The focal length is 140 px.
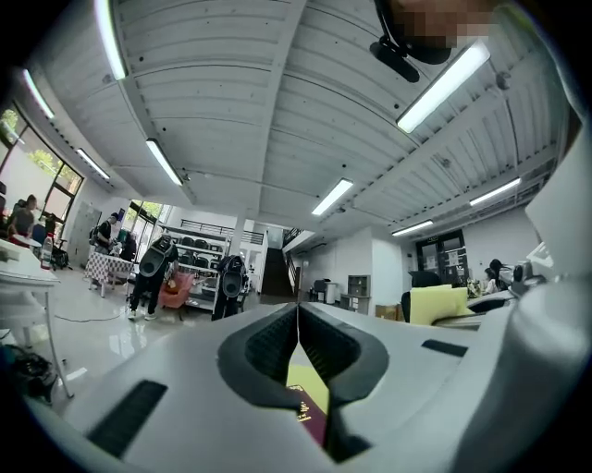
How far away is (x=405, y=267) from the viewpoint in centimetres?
387.9

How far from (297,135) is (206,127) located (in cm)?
128.1

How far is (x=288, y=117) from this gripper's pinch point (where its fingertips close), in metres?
1.952

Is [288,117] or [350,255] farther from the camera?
[350,255]

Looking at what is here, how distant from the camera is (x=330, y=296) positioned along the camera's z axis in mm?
4511

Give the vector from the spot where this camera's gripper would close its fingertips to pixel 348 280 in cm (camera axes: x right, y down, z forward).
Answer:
(171.5, 140.6, 414.7)

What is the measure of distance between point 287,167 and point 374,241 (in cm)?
315.1

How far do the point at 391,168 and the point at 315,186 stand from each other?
1393 millimetres

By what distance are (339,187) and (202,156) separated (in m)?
2.374

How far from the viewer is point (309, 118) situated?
1.369 meters

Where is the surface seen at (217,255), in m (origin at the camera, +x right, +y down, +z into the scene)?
(-1.798, 0.459, 2.974)

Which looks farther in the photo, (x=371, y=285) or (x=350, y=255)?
(x=350, y=255)

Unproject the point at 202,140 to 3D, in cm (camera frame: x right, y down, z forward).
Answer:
(-143.3, -146.5, 165.7)

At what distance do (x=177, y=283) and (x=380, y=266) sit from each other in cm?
499.5

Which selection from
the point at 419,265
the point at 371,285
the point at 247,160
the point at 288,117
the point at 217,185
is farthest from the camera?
the point at 419,265

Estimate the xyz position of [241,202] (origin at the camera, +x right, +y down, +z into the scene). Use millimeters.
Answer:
(-1410, -874, 3488)

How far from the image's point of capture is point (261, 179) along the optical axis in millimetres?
2302

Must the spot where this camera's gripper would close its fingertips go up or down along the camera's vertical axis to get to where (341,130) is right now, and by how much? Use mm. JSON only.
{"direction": "up", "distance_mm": 1381}

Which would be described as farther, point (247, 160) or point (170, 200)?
point (170, 200)

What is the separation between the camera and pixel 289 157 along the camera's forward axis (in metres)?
2.008

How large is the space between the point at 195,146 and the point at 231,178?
888mm

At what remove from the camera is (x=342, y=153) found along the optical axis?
1810 millimetres

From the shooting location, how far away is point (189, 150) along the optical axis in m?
1.792

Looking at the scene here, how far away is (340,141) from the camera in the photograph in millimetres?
1622

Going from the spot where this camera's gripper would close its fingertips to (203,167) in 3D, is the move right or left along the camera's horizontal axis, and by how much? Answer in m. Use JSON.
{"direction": "left", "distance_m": 1.760}

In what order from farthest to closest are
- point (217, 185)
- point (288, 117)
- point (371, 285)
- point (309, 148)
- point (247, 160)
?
point (371, 285), point (217, 185), point (247, 160), point (309, 148), point (288, 117)

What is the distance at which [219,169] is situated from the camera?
2297 mm
